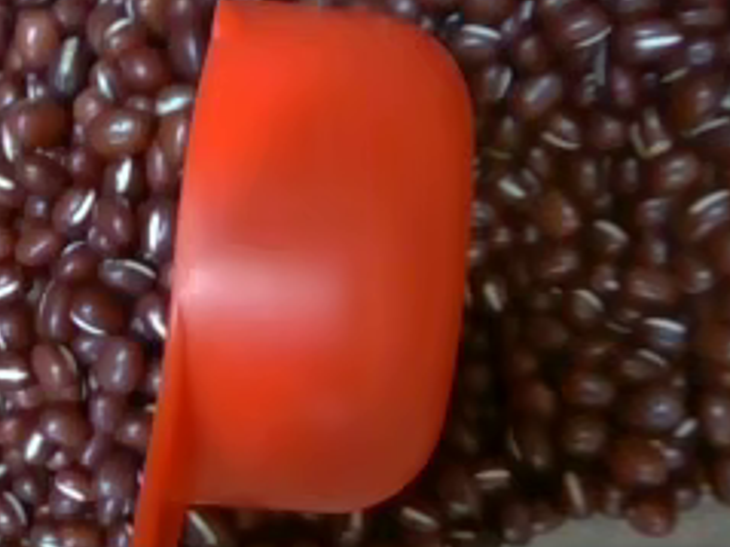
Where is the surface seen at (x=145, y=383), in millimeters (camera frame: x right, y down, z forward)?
(-29, 14, 127)

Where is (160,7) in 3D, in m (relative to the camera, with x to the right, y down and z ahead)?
(-0.027, -0.035, 0.130)

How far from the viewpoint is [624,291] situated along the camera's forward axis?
0.467 ft

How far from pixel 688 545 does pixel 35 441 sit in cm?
11.5

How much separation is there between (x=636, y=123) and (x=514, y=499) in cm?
5.2

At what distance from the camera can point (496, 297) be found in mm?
140

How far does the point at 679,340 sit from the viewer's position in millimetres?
141

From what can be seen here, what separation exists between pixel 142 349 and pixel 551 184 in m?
0.059

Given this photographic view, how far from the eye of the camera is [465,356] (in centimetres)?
13.9

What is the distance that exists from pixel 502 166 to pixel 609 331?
0.026m

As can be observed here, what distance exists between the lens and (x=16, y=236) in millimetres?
130

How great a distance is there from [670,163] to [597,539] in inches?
2.92

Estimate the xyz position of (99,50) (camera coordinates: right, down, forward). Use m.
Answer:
(-0.036, -0.030, 0.131)

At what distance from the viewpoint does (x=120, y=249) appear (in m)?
0.128

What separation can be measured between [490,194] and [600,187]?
0.048 ft

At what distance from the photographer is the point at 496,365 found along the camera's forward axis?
0.458 ft

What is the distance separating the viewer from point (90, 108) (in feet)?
0.426

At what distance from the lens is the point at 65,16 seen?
0.132 metres
